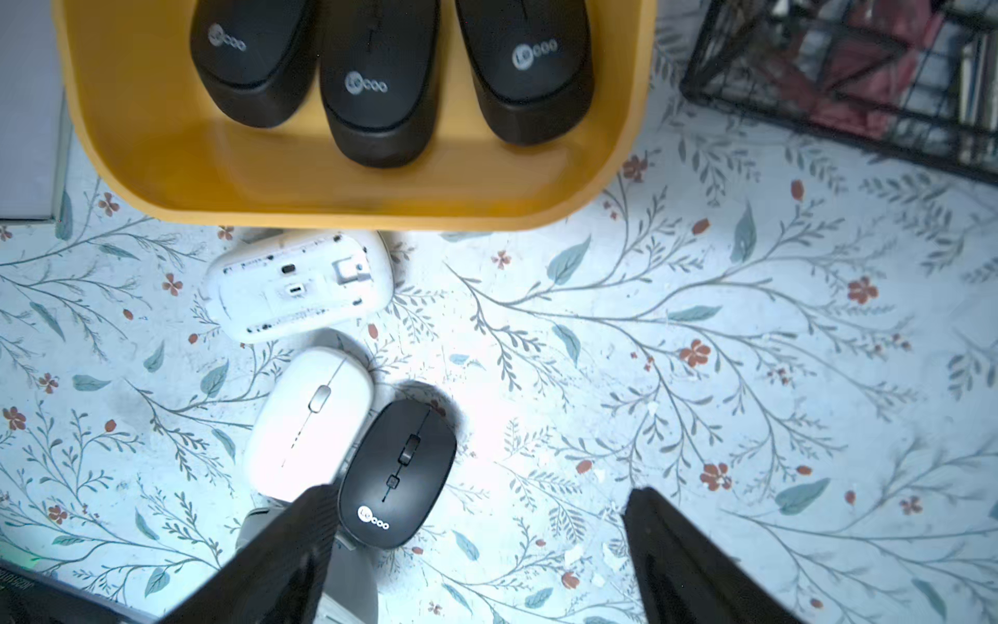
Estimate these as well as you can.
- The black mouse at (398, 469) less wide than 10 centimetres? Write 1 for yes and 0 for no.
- 1
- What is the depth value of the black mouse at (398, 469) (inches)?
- Roughly 8.4 inches from the viewpoint.
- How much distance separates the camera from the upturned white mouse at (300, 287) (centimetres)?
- Roughly 20.1 centimetres from the viewpoint.
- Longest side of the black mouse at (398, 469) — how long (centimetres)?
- Around 9.4 centimetres long.
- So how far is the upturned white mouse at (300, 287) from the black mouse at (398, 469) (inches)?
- The distance is about 4.6 inches.
